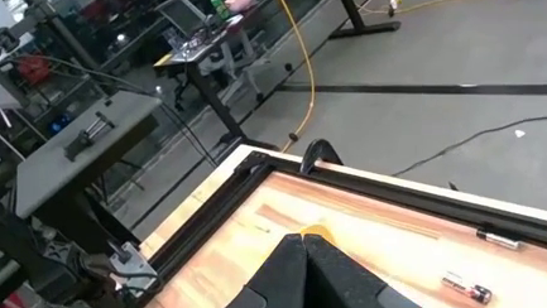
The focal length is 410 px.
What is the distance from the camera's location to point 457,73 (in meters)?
2.361

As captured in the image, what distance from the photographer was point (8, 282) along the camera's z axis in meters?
0.978

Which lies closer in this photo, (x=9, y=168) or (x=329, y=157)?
(x=329, y=157)

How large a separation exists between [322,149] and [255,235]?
0.187 metres

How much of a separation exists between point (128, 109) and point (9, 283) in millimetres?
553

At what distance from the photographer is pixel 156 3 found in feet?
11.676

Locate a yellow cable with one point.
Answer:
(302, 46)

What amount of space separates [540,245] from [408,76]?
237.2 cm

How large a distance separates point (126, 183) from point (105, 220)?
2443mm

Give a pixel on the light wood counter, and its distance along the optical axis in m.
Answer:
(387, 250), 0.499 m

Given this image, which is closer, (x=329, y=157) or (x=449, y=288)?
(x=449, y=288)

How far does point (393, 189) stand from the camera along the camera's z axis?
1.835 ft

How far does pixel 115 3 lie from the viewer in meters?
3.532

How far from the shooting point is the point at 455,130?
2.018 m

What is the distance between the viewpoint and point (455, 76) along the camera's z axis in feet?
7.726

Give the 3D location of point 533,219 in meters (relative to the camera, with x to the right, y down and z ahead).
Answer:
(0.263, 0.066, 0.412)

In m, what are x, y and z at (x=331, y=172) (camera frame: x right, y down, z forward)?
(0.094, 0.030, 0.671)

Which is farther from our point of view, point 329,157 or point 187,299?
point 329,157

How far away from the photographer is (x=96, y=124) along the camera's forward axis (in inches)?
46.39

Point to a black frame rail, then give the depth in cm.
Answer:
[425,197], 51.8 cm
